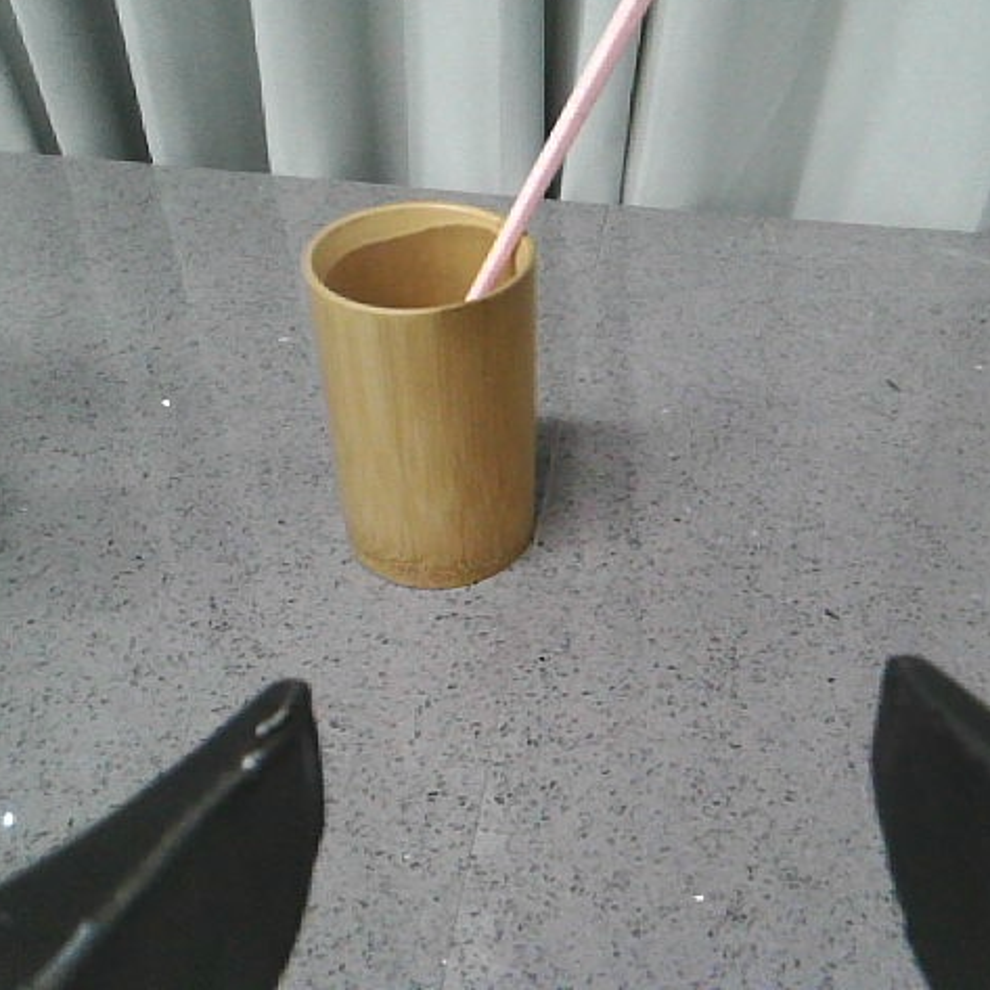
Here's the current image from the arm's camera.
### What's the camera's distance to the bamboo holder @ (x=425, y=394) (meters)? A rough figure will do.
The bamboo holder @ (x=425, y=394) sits about 0.35 m away.

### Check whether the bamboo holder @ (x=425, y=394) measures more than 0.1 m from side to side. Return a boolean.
False

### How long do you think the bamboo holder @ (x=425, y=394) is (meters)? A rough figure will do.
I make the bamboo holder @ (x=425, y=394) about 0.15 m.

